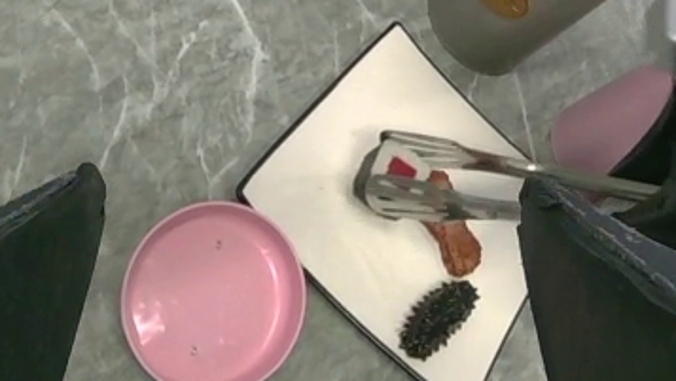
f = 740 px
How wide is the plate near (x=213, y=287), for grasping purposes (centimetres)? -> Approx. 11.3 centimetres
I want to know how far the food near (x=436, y=317) is from the camera. (in centimetres) -> Approx. 50.1 centimetres
Compared to 2 centimetres, is the food near (x=436, y=317) wider? -> Yes
distance camera the plate near (x=213, y=287)
(in centimetres) -> Approx. 45.5 centimetres
